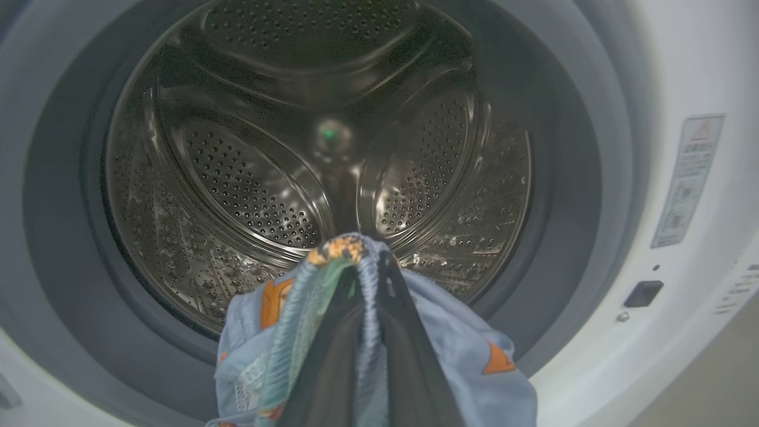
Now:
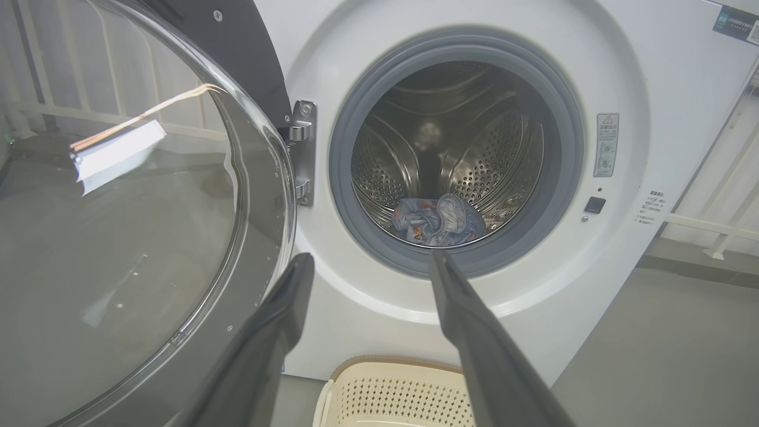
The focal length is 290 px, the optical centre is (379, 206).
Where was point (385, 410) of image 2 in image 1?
out of view
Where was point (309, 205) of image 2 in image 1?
out of view
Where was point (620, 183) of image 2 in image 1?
[692, 252]
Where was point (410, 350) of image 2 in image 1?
out of view
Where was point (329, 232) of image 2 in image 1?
out of view
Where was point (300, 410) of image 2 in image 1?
out of view
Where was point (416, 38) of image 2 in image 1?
out of view
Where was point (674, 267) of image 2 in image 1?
hidden
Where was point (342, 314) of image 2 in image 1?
out of view
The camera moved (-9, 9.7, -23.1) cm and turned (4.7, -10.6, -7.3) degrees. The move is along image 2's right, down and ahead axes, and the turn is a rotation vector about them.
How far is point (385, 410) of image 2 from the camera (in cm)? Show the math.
Same point in image 1: out of view, so can't triangulate
Depth: about 50.4 cm
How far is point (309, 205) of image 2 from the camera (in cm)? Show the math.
Same point in image 1: out of view, so can't triangulate
Depth: about 39.6 cm
